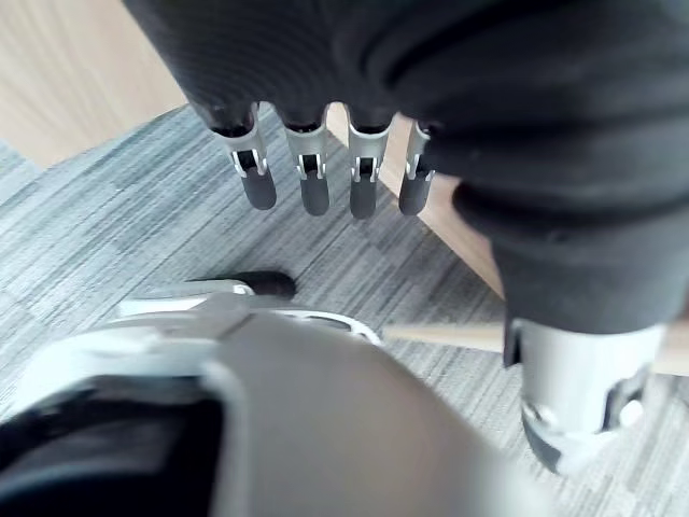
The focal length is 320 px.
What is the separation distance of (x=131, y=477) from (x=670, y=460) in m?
1.080

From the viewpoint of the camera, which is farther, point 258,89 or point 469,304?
point 469,304

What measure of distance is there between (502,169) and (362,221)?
2.000 ft

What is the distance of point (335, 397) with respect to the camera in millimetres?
117

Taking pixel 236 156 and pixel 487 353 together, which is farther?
pixel 487 353

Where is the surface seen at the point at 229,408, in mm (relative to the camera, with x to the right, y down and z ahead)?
(-42, 47, 108)

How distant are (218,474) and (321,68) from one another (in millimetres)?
103

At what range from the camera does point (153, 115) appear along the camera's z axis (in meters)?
0.517

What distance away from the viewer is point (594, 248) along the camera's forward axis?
0.039 metres

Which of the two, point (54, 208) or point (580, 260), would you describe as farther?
point (54, 208)

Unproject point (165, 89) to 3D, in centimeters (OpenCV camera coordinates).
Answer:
(-28.5, -26.5, 48.9)

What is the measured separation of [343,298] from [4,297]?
0.523 m

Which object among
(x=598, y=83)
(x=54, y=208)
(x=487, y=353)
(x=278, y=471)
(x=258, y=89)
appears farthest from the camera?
(x=487, y=353)

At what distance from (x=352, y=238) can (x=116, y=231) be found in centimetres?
40.1

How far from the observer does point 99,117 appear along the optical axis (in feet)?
1.503

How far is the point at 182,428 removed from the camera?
0.103 metres

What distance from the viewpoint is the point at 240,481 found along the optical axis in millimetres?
88

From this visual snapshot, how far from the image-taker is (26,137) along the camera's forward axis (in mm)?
407

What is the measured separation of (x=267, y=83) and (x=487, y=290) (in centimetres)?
71.0

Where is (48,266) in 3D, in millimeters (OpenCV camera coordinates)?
(-476, 0, 504)

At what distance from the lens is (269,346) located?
14.0 cm

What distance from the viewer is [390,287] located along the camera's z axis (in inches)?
25.38

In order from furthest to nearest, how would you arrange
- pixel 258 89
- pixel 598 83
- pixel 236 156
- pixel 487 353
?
pixel 487 353 > pixel 236 156 > pixel 258 89 > pixel 598 83
